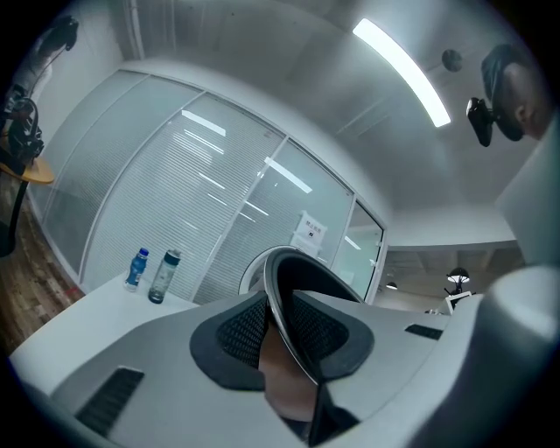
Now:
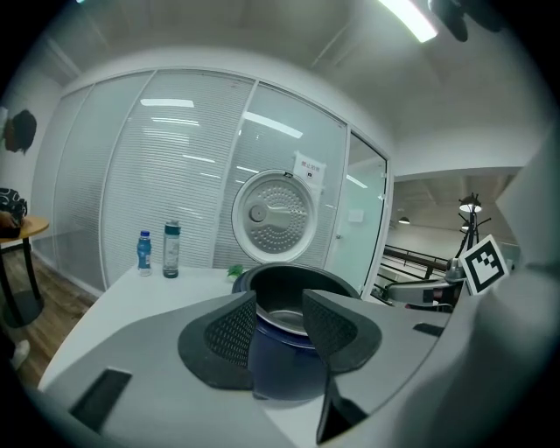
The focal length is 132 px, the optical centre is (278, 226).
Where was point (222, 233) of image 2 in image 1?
[215, 267]
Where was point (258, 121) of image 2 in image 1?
[278, 170]
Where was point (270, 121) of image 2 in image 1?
[289, 174]
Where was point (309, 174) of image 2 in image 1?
[310, 234]
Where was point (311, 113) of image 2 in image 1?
[326, 176]
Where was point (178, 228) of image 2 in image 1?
[177, 260]
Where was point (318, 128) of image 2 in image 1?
[329, 190]
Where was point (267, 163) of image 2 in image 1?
[277, 209]
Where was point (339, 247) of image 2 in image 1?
hidden
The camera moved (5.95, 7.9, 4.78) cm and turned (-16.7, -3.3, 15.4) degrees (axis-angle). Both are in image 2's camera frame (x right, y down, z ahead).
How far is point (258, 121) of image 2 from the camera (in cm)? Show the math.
Same point in image 1: (278, 170)
Lens distortion: too large to triangulate
Estimated depth ≈ 95.2 cm
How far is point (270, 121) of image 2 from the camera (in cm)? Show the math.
Same point in image 1: (289, 174)
Lens distortion: too large to triangulate
Estimated depth ≈ 98.6 cm
